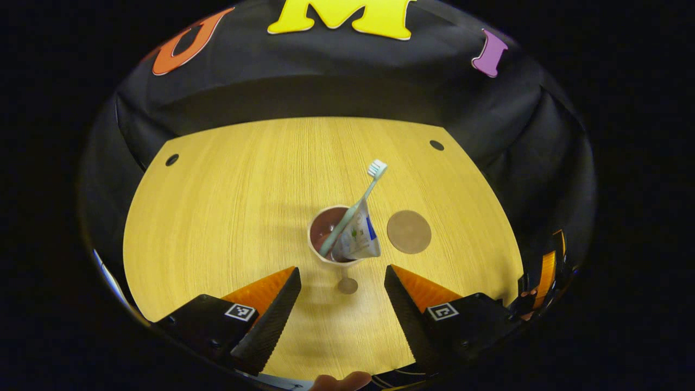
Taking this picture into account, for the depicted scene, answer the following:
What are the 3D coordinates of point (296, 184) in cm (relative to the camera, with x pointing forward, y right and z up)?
(32.8, -9.7, 3.4)

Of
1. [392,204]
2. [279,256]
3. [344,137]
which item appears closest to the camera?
[279,256]

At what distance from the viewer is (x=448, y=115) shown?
0.48m

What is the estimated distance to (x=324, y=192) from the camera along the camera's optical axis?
1.061ft

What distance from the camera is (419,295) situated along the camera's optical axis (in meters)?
0.09

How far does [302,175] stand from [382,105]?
359mm

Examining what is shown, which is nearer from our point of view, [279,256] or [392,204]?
[279,256]

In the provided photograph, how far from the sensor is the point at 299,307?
7.98 inches

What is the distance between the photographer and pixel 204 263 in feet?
0.67

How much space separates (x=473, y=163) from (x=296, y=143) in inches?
21.88

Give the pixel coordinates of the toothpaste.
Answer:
(358, 239)

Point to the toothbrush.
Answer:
(349, 215)

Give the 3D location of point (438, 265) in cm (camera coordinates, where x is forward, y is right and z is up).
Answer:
(26.2, 16.8, -13.7)

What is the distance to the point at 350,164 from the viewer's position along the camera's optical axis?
0.38 m

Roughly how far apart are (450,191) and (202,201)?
564 mm

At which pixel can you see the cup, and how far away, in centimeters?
(319, 230), 20.6 centimeters

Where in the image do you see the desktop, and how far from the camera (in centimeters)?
[227, 184], 30.3 centimeters

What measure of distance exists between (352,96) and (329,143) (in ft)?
0.61

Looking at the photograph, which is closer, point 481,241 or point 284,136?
point 481,241

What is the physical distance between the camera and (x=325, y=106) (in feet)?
1.44

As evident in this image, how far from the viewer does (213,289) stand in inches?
7.20
